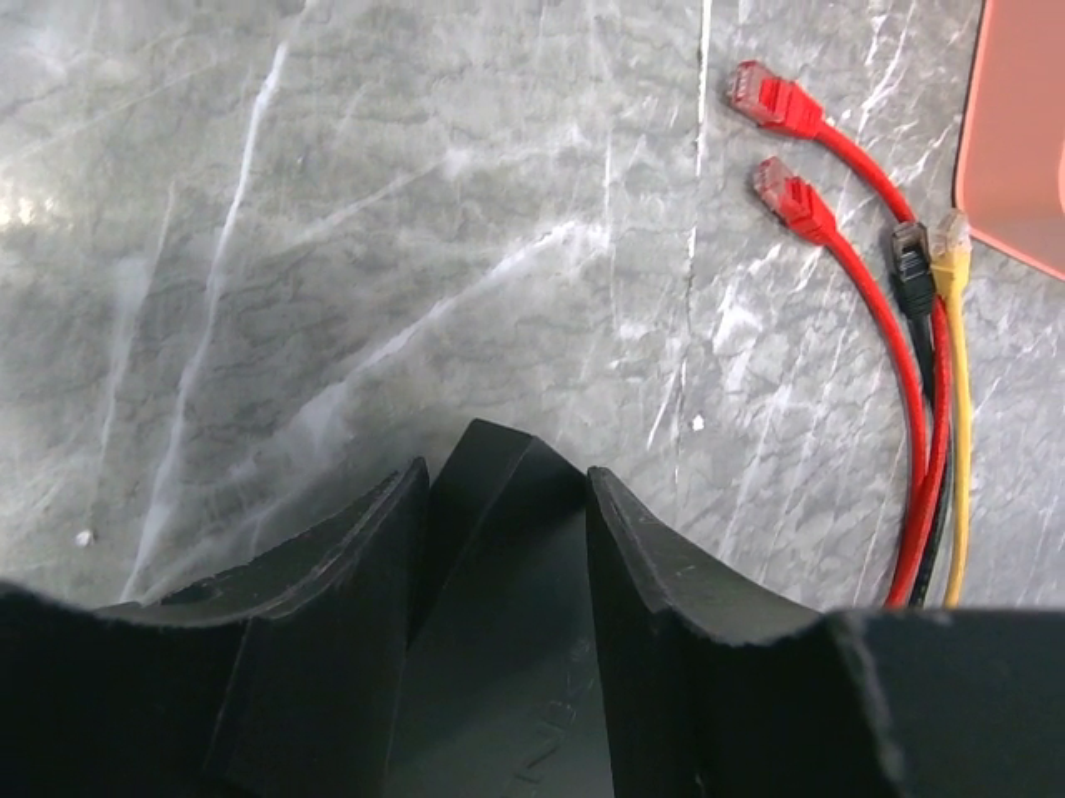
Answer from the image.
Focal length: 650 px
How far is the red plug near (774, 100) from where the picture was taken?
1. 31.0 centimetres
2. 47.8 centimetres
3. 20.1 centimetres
3. 20.1 centimetres
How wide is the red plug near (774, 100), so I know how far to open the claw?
1.6 centimetres
